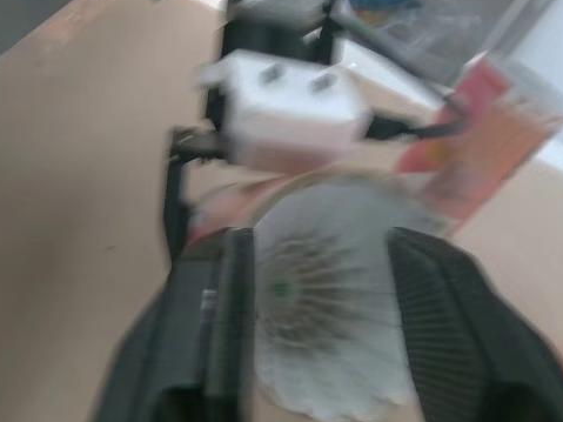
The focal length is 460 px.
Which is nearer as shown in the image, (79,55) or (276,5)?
(276,5)

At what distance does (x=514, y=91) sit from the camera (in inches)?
10.84

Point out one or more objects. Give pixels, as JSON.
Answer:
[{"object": "shuttlecock", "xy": [328, 310]}]

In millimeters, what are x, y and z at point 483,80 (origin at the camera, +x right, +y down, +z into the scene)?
(127, -82, 288)

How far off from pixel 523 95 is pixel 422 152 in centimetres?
7.4

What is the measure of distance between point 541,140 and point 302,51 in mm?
169

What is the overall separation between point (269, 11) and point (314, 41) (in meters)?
0.03

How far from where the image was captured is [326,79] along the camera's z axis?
17.2 cm

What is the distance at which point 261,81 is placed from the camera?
164 millimetres

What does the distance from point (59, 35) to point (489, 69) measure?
0.34 metres

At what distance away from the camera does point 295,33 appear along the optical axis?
0.700ft

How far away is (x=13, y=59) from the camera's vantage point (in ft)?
1.14

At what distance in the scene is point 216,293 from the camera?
0.222 ft

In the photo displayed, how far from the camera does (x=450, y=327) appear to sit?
0.07 meters

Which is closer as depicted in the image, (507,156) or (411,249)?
(411,249)

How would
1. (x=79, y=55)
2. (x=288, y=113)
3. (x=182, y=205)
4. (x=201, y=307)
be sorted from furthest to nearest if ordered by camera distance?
1. (x=79, y=55)
2. (x=182, y=205)
3. (x=288, y=113)
4. (x=201, y=307)

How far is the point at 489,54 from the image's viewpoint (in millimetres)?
309

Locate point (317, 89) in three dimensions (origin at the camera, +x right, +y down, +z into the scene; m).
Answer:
(0.013, -0.044, 0.169)
